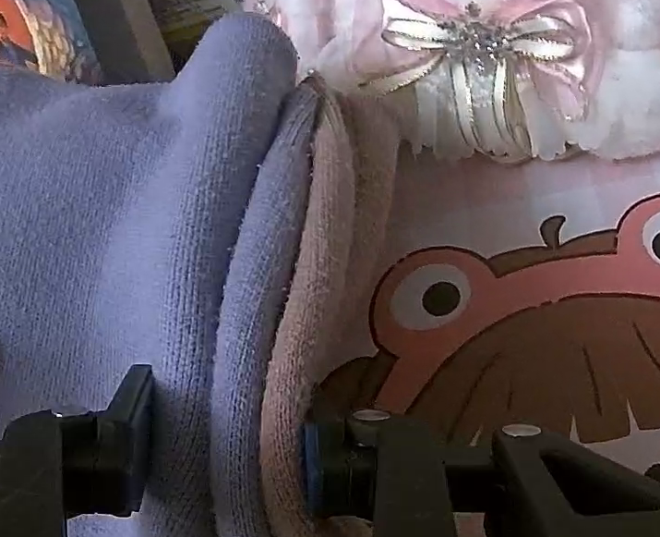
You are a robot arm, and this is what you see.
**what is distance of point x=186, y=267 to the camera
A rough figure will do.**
approximately 0.14m

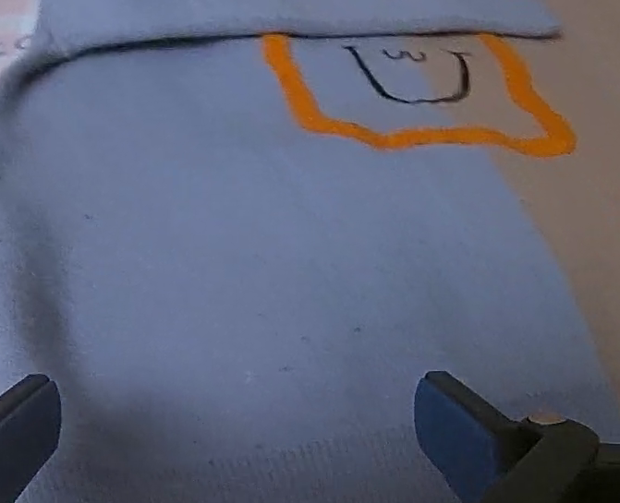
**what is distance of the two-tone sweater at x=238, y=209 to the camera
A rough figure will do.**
approximately 0.24m

